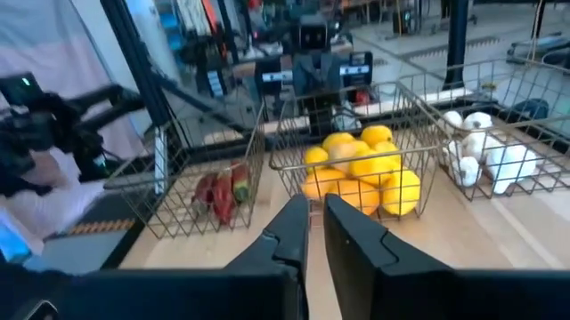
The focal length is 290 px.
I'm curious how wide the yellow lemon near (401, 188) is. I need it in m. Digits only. 0.047
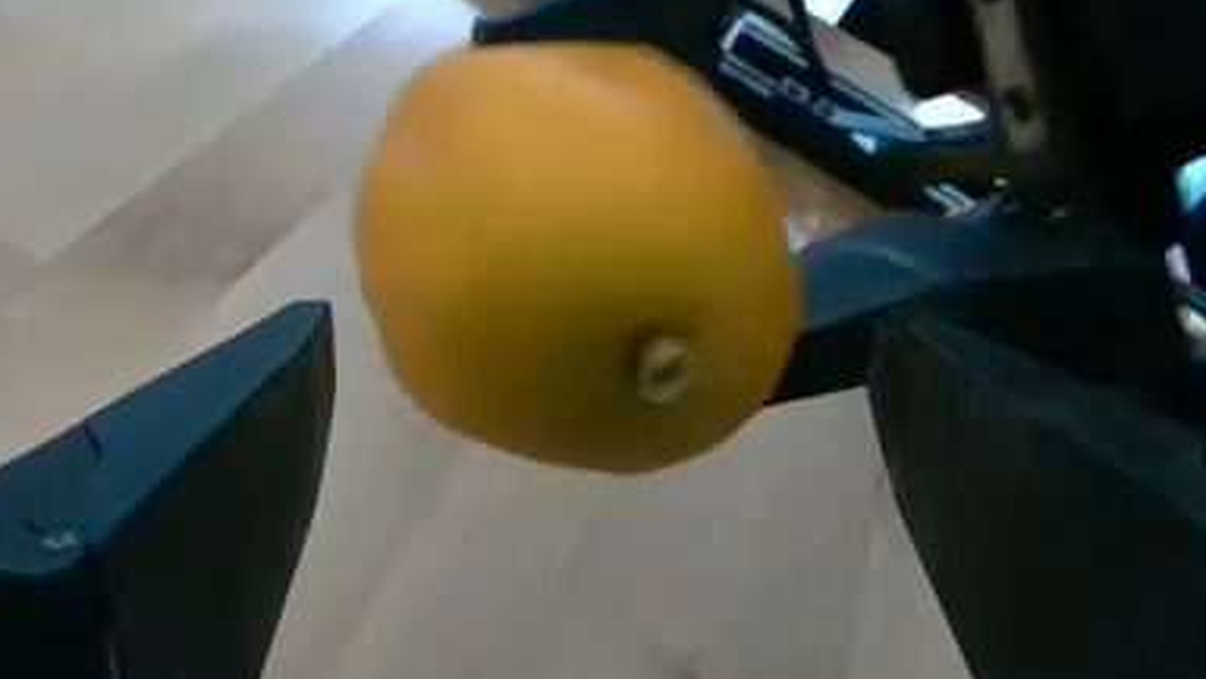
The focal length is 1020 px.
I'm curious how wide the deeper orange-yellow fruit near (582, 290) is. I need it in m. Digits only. 0.054
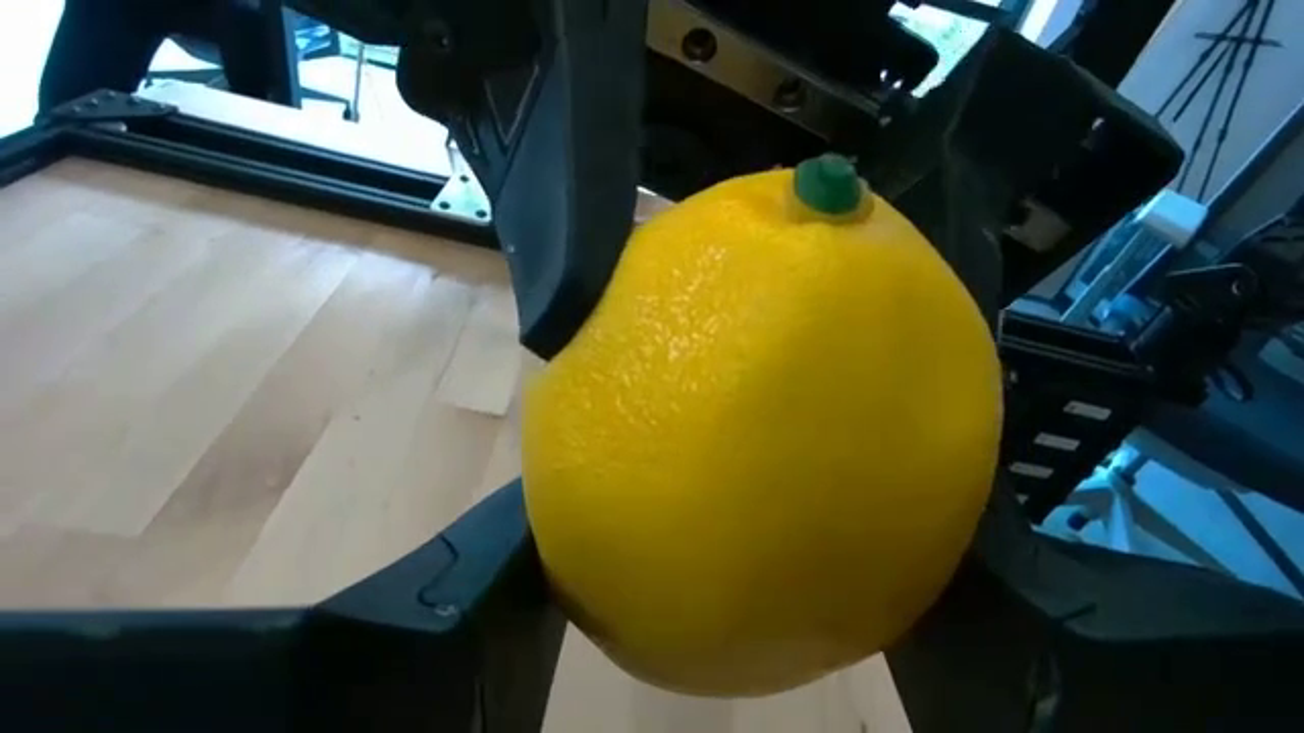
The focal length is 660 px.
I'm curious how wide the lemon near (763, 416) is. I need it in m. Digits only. 0.058
